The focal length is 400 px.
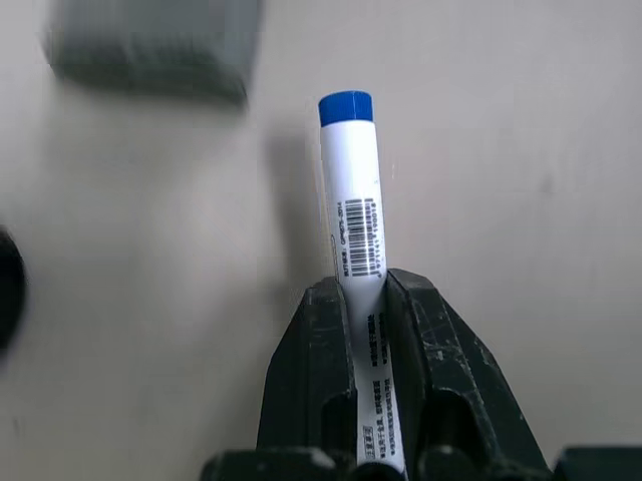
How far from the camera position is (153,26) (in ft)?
0.351

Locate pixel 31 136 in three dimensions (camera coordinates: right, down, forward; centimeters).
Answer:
(-9.0, -3.3, 12.2)

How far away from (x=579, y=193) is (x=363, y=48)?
0.279 feet

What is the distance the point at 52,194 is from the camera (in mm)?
121

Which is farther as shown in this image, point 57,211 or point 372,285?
point 57,211

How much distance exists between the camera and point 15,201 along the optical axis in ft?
0.395

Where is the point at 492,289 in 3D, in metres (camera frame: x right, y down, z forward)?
(0.053, 0.014, 0.122)

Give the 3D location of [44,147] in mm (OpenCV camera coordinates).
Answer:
(-86, -30, 122)

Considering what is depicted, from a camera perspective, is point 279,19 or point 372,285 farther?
point 279,19

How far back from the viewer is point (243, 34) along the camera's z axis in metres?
0.105

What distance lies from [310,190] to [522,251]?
0.069 meters

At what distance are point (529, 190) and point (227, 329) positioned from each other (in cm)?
10.5

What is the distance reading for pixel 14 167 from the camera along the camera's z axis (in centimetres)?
12.1

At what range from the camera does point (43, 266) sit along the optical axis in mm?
118

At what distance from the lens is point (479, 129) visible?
0.129 metres

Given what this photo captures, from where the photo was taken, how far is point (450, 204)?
125mm

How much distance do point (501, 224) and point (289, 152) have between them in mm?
71

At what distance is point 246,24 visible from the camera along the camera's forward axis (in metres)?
0.105

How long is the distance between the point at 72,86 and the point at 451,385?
0.443 ft

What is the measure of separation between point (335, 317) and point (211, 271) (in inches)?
2.25
